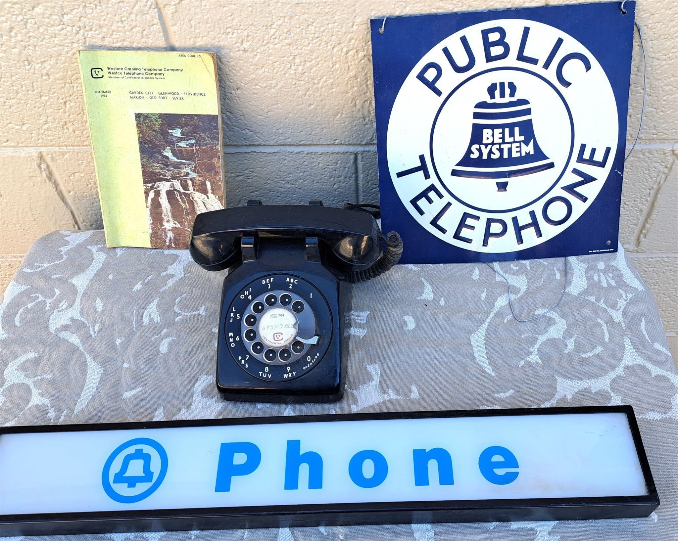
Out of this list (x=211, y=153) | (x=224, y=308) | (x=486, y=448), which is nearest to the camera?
(x=486, y=448)

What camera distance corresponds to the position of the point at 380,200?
2.83 feet

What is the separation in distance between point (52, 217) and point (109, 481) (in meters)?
0.69

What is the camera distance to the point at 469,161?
83 cm

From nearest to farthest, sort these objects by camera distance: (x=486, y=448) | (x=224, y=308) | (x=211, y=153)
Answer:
(x=486, y=448), (x=224, y=308), (x=211, y=153)

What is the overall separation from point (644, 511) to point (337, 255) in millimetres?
474

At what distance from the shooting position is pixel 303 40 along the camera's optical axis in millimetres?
800

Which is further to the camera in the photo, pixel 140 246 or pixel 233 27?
pixel 140 246

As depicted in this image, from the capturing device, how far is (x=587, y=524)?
569mm

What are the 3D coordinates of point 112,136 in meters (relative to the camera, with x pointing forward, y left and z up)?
(0.85, 0.38, 0.23)

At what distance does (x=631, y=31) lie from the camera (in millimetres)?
756

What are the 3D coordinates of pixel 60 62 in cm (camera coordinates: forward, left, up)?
(83, 46, 35)

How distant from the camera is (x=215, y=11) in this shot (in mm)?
774

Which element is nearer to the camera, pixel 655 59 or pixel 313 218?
pixel 313 218

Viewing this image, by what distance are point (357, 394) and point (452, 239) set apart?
334 mm

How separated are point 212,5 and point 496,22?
0.43m

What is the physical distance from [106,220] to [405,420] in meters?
0.65

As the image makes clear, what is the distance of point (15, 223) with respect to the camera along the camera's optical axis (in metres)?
1.09

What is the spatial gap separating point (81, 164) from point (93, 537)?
682 mm

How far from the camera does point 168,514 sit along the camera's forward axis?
22.0 inches

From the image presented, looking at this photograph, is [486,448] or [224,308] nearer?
[486,448]

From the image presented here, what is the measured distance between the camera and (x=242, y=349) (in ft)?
2.25

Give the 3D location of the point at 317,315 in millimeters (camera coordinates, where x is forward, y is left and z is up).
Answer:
(689, 29, -61)
